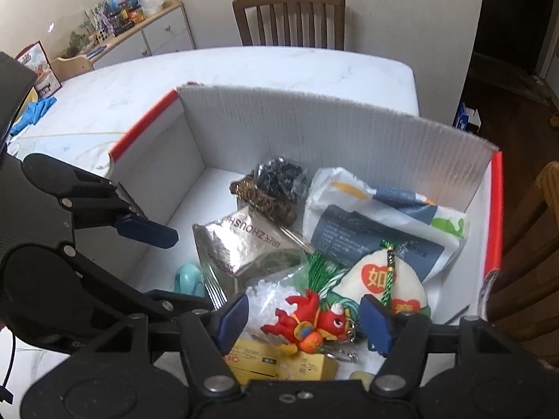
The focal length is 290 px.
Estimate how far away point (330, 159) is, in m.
0.235
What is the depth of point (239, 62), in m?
0.467
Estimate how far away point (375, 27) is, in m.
0.926
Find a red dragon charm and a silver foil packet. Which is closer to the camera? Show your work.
Red dragon charm: at (308, 326), depth ≈ 16.8 cm
Silver foil packet: at (241, 248), depth ≈ 20.7 cm
Comparison: 16.8 < 20.7
Closer to the camera: red dragon charm
